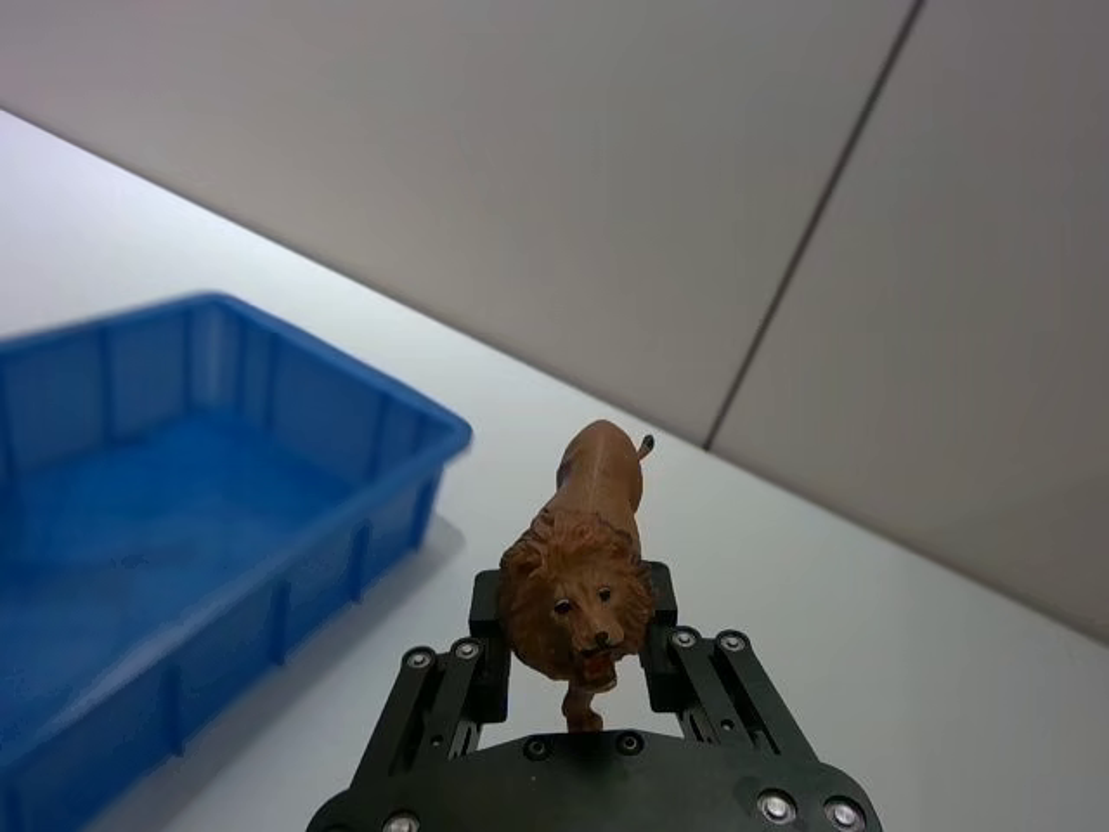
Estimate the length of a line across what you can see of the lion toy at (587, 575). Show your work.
True size ≈ 3.2 cm
Edge pixels: (501, 577), (648, 574)
Size in pixels = √((648 − 501)² + (577 − 574)²) = 147 px
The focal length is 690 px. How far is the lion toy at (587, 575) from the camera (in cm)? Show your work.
Distance = focal length × true size ÷ size in pixels = 690 × 3.2 ÷ 147 = 15.0 cm
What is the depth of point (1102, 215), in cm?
38.7
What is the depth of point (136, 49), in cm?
63.9
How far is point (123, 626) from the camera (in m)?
0.27
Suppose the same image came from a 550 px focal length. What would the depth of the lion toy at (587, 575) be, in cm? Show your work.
Distance = focal length × true size ÷ size in pixels = 550 × 3.2 ÷ 147 = 12.0 cm
